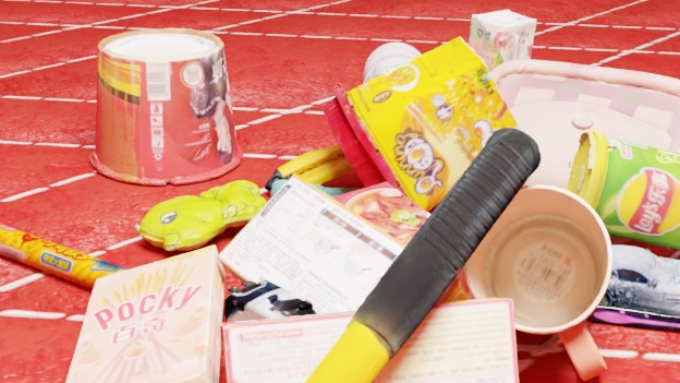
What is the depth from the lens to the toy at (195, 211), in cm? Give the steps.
Edge pixels: (140, 235), (266, 199)
Real size across the line of sight ~ 10.0 cm
Size in pixels = sqrt((266 - 140)**2 + (235 - 199)**2) = 131 px
Focal length ~ 1000 px
Distance from the camera = focal length * real size / size in pixels = 1000 * 10.0 / 131 = 76.3 cm
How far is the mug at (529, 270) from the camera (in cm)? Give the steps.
Edge pixels: (467, 261), (606, 369)
Real size across the line of sight ~ 10.6 cm
Size in pixels = sqrt((606 - 467)**2 + (369 - 261)**2) = 176 px
Distance from the camera = focal length * real size / size in pixels = 1000 * 10.6 / 176 = 60.2 cm
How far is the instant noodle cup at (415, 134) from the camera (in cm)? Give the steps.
Edge pixels: (373, 164), (499, 91)
Real size across the line of sight ~ 11.4 cm
Size in pixels = sqrt((499 - 373)**2 + (164 - 91)**2) = 146 px
Distance from the camera = focal length * real size / size in pixels = 1000 * 11.4 / 146 = 78.1 cm
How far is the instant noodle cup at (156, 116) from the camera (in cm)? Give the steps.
Edge pixels: (165, 28), (165, 185)
Real size across the line of sight ~ 14.0 cm
Size in pixels = 185 - 28 = 157 px
Distance from the camera = focal length * real size / size in pixels = 1000 * 14.0 / 157 = 89.2 cm
